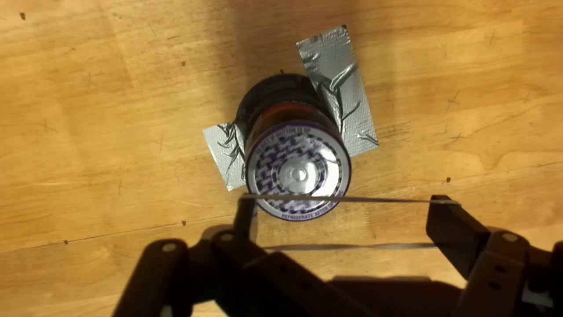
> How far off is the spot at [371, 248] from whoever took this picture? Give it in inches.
15.1 in
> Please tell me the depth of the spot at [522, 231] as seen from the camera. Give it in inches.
15.1 in
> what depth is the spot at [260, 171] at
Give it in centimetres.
19.3 cm
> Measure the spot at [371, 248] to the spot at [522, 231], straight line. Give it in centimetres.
18.0 cm
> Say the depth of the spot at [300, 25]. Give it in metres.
0.301 m
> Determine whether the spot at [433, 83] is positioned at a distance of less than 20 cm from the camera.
no
